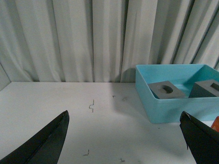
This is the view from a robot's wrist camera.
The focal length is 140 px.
How much reach is still needed along the approach axis to get level with the box located at (160,109)? Tell me briefly. Roughly 22.8 cm ahead of the tips.
For alignment with the box located at (160,109), what lateral step should the arm take? Tell me briefly. Something like 14.1 cm to the right.
